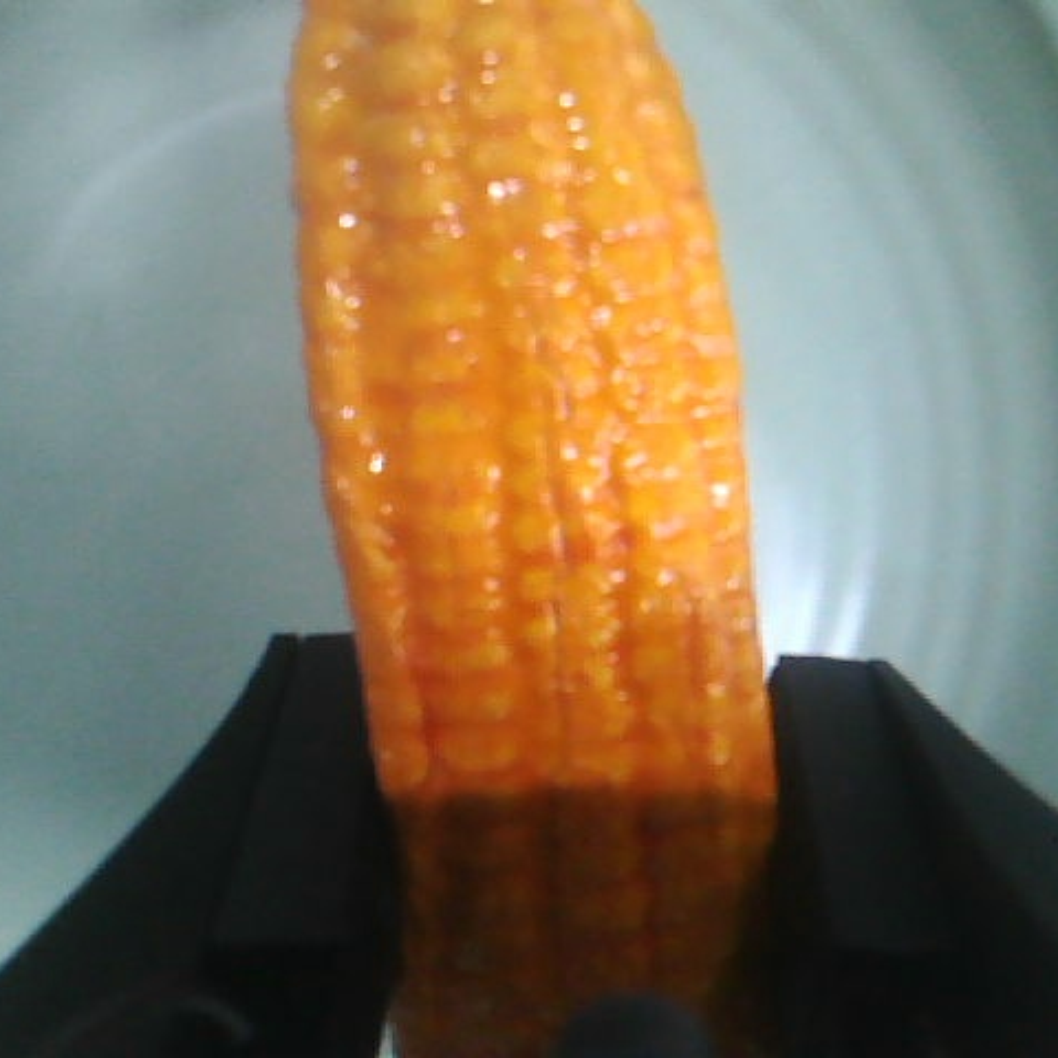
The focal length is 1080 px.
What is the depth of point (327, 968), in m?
0.073
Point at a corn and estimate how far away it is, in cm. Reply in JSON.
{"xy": [523, 347], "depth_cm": 8.5}
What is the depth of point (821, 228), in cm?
14.7
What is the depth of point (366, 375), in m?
0.085
